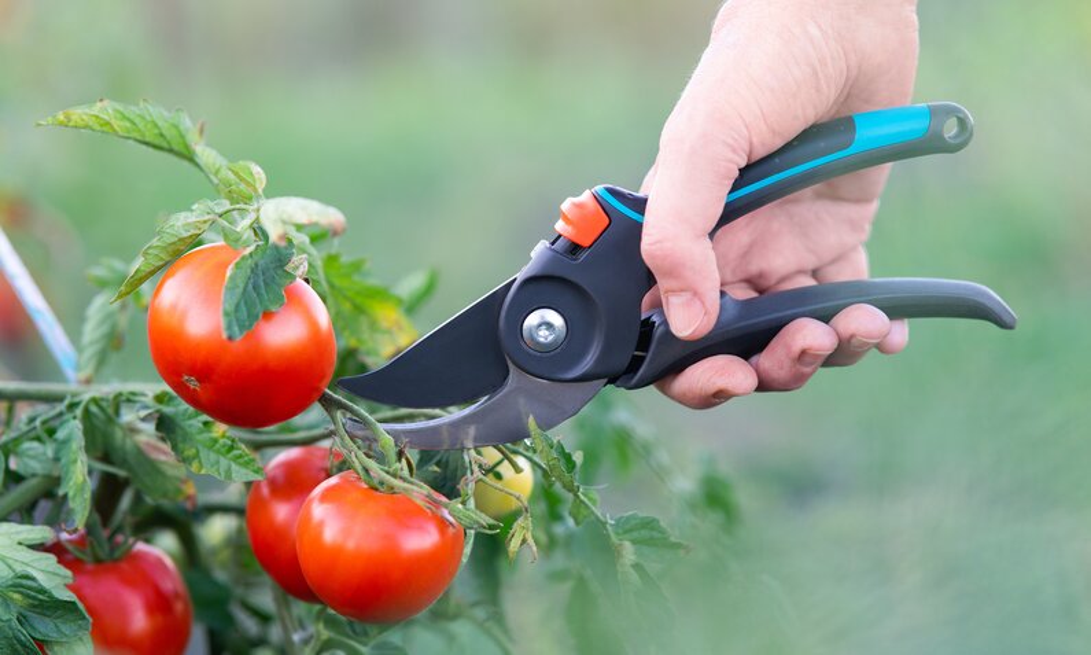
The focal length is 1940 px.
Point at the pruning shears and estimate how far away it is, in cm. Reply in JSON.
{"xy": [608, 290], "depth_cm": 61.7}
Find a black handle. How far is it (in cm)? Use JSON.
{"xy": [814, 305], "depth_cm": 63.2}
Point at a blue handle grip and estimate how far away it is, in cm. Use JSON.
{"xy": [830, 155], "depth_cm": 63.1}
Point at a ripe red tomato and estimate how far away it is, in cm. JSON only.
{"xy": [244, 361], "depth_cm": 52.9}
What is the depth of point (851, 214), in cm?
76.1
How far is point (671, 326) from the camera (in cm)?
61.5
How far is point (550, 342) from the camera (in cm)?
61.1
